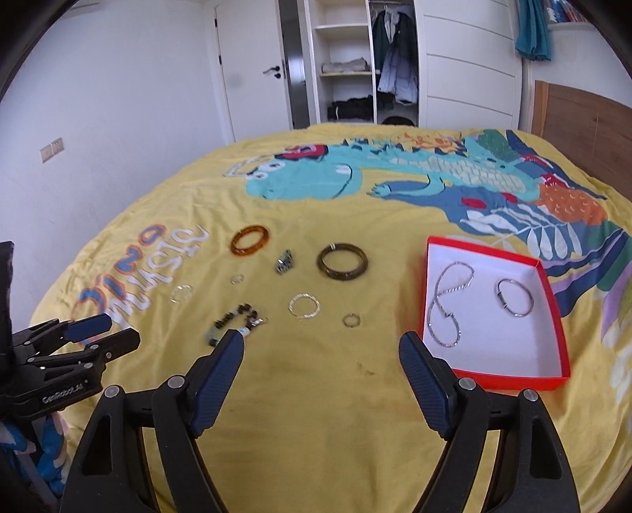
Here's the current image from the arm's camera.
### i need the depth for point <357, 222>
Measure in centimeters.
From the viewpoint of this photo, point <357, 222> is 43.4 centimeters away.

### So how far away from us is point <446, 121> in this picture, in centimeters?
Point <446, 121> sits 118.7 centimeters from the camera.

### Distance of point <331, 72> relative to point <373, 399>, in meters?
The direct distance between point <373, 399> and point <331, 72> works out to 1.756 meters.

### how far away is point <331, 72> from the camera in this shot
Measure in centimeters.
Point <331, 72> appears at a camera distance of 122.7 centimeters.

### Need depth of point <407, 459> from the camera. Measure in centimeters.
The distance between the lens and point <407, 459> is 15.9 centimeters.

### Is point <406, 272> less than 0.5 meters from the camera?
Yes.

